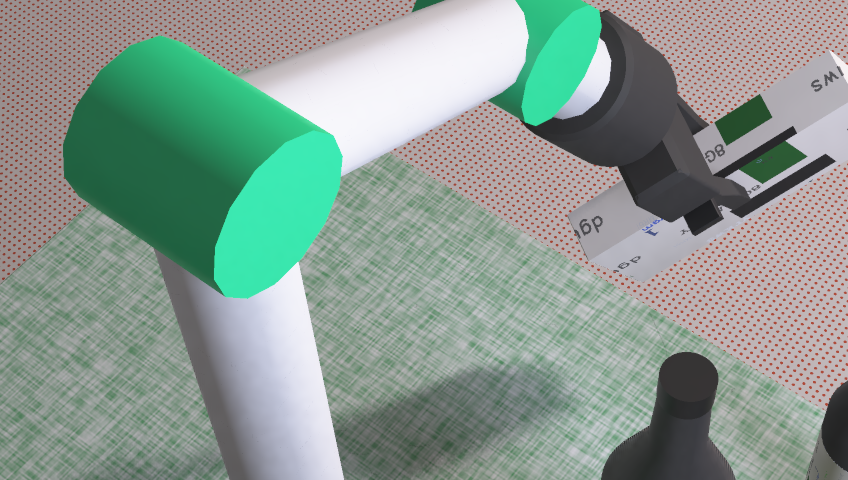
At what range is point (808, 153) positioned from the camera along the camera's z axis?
1.08 metres

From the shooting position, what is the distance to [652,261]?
1145 millimetres

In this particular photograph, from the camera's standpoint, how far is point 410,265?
1.31 metres

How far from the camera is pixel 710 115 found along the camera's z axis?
2396 millimetres

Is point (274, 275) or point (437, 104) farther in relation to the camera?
point (437, 104)

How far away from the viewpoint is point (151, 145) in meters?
0.57

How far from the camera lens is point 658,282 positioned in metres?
2.23

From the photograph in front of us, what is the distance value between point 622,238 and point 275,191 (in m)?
0.55

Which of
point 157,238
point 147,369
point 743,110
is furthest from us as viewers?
point 147,369

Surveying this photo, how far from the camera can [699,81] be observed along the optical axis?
7.985 ft

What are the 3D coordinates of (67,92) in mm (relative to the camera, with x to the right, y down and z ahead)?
(-497, -206, 2450)

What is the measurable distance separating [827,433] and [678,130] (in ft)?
0.74

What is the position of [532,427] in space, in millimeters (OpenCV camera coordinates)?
(75, 130, 1222)

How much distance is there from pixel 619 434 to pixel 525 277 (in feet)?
0.48

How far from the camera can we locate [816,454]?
1096 millimetres

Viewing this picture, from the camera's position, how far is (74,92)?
2449 mm

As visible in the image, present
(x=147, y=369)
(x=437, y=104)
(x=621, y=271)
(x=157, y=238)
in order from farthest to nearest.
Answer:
1. (x=147, y=369)
2. (x=621, y=271)
3. (x=437, y=104)
4. (x=157, y=238)

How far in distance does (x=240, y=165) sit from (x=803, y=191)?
72.41 inches

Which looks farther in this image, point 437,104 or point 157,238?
point 437,104

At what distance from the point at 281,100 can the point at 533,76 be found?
0.759ft

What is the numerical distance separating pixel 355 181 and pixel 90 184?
0.77 m

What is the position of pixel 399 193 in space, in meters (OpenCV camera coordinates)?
(-0.019, -0.036, 1.349)
